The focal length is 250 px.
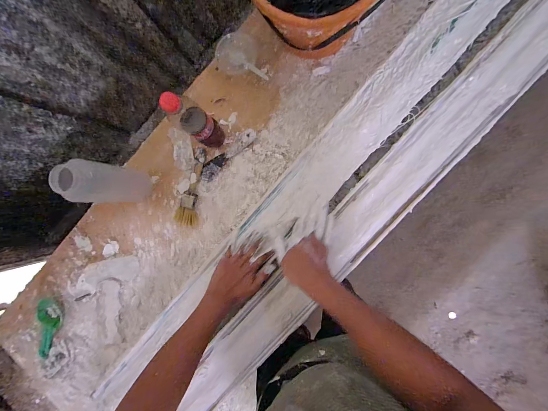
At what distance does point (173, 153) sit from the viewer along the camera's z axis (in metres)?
0.658

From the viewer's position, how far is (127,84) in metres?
1.068

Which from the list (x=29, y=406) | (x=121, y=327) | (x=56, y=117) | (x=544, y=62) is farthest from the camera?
(x=29, y=406)

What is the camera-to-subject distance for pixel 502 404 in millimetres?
1186

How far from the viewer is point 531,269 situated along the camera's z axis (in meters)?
1.143

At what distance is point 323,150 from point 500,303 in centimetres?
133.8

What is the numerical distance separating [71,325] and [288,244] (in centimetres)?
66.9

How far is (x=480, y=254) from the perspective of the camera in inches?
49.71

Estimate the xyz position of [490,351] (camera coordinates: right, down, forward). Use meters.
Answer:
(1.059, 0.716, 1.243)

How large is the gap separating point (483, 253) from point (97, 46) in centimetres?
188.6

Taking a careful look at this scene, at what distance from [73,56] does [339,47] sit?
0.906 m

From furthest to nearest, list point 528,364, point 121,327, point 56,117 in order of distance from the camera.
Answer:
point 528,364 → point 56,117 → point 121,327

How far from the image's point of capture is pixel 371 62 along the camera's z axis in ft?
1.960

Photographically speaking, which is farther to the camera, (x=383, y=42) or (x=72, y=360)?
(x=72, y=360)

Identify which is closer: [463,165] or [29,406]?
[463,165]

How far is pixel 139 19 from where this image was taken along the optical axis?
0.868 meters

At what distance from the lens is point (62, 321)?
68.8 cm

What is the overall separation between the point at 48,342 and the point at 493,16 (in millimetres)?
1322

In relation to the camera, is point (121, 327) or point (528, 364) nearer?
point (121, 327)

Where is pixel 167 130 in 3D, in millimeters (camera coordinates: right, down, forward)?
(-275, -194, 645)

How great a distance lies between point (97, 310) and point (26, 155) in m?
0.766

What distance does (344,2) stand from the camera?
41.5 centimetres

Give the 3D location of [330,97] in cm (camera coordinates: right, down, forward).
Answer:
(14.1, -26.9, 62.4)
